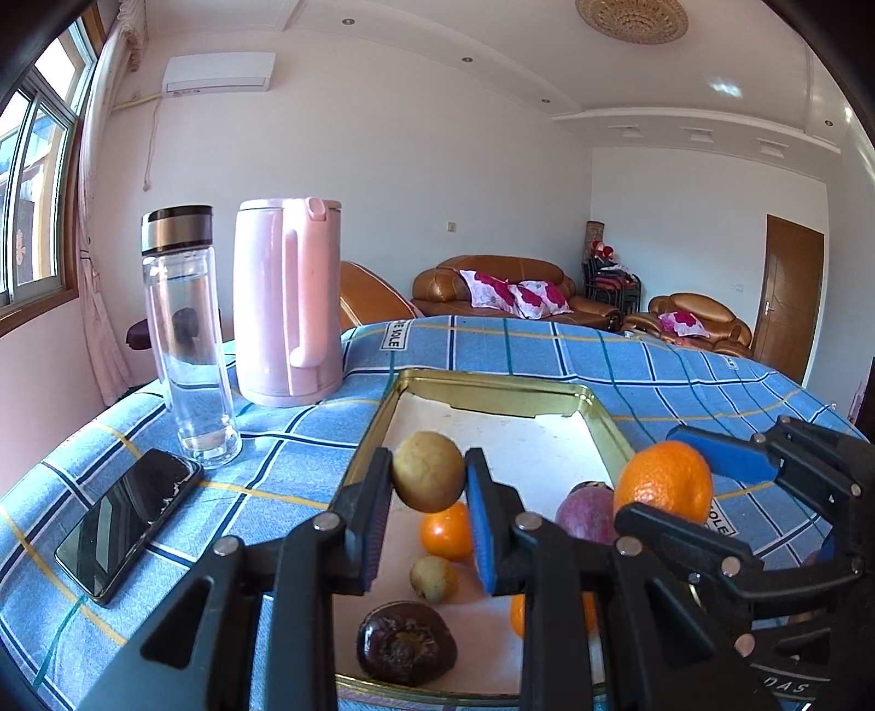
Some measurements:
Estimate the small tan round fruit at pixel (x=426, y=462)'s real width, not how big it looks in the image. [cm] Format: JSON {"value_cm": 2.4}
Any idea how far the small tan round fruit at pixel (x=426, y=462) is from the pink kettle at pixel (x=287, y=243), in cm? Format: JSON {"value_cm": 26.0}
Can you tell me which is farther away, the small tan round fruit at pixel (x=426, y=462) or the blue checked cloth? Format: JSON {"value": "blue checked cloth"}
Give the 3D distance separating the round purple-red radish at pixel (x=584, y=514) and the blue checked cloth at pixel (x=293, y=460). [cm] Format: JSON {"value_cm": 22.3}
